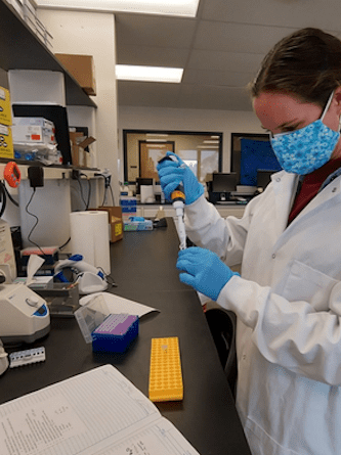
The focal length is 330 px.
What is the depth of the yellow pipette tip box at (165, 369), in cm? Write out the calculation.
Edges: (163, 337), (166, 402)
True size ≈ 14.4 cm
Size in pixels = √((166 − 163)² + (402 − 337)²) = 65 px
Distance from the camera = focal length × true size ÷ size in pixels = 330 × 14.4 ÷ 65 = 73.1 cm
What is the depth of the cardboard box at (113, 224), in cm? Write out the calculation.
Edges: (105, 206), (119, 241)
True size ≈ 26.1 cm
Size in pixels = √((119 − 105)² + (241 − 206)²) = 38 px
Distance from the camera = focal length × true size ÷ size in pixels = 330 × 26.1 ÷ 38 = 226.7 cm
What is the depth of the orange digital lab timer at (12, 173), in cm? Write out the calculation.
Edges: (12, 161), (12, 188)
True size ≈ 8.2 cm
Size in pixels = 188 − 161 = 27 px
Distance from the camera = focal length × true size ÷ size in pixels = 330 × 8.2 ÷ 27 = 100.2 cm
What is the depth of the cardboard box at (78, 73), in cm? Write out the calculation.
Edges: (58, 53), (95, 96)
True size ≈ 37.1 cm
Size in pixels = √((95 − 58)² + (96 − 53)²) = 57 px
Distance from the camera = focal length × true size ÷ size in pixels = 330 × 37.1 ÷ 57 = 214.8 cm
